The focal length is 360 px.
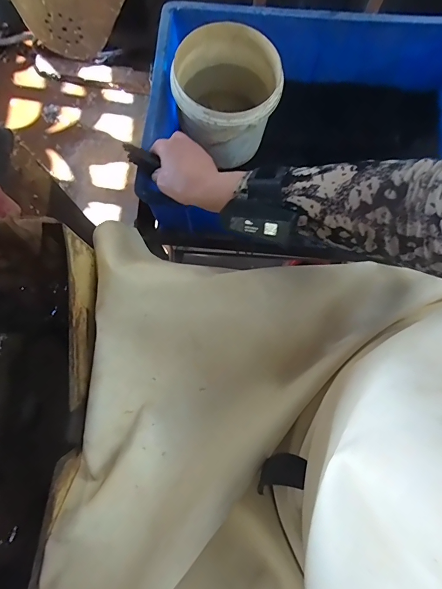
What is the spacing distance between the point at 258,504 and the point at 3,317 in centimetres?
42.9

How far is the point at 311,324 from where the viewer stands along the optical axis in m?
0.376

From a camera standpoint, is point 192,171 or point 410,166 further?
point 192,171

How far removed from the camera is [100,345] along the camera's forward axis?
0.383m

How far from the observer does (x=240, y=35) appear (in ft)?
1.788

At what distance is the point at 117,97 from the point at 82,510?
1.483 m

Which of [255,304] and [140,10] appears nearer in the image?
[255,304]

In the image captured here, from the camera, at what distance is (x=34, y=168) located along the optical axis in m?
0.702

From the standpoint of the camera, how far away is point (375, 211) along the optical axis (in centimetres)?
30.3

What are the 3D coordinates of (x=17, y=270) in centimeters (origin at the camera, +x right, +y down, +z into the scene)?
(-29.4, -3.5, 52.3)

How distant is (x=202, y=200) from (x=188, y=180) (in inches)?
1.05

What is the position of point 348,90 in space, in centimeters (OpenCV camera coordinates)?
(23.2, -37.0, 65.8)

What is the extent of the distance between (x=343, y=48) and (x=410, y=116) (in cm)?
17.5

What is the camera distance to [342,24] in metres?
0.578

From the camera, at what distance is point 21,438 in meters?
0.502

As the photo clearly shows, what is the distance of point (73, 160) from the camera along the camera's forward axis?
4.535 ft

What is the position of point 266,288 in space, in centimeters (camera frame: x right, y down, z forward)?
(4.8, -0.7, 38.4)

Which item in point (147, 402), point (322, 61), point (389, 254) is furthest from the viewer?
point (322, 61)

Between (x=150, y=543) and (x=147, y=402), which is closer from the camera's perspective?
(x=150, y=543)

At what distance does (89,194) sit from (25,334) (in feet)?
3.171

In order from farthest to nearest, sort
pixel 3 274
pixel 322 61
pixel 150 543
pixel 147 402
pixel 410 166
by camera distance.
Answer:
pixel 322 61 > pixel 3 274 > pixel 147 402 > pixel 150 543 > pixel 410 166

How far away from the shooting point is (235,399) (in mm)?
380

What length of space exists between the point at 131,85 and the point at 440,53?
114.4 centimetres
